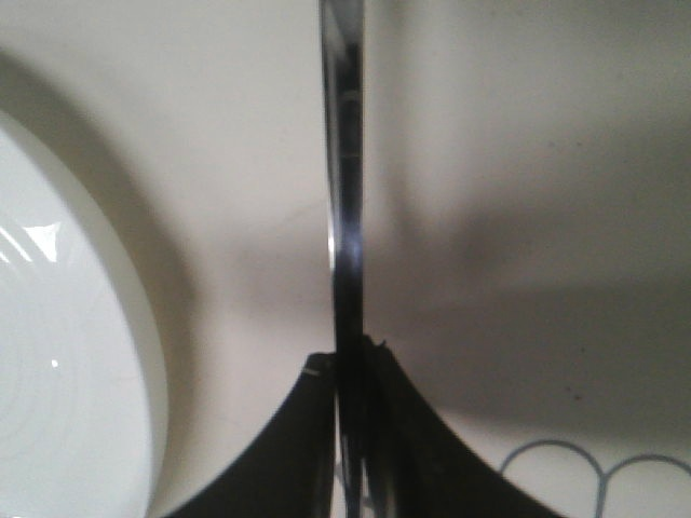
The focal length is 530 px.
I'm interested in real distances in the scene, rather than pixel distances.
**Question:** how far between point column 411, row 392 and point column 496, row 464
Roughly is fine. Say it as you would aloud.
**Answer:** fifty-nine millimetres

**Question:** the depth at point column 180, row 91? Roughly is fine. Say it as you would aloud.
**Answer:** one hundred thirty-eight millimetres

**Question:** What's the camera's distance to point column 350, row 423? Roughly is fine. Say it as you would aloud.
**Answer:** one hundred thirteen millimetres

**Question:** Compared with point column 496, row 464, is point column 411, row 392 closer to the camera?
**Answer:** yes

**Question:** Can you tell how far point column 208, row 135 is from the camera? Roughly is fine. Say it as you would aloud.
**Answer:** one hundred thirty-nine millimetres

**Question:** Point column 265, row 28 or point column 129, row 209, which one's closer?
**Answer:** point column 265, row 28

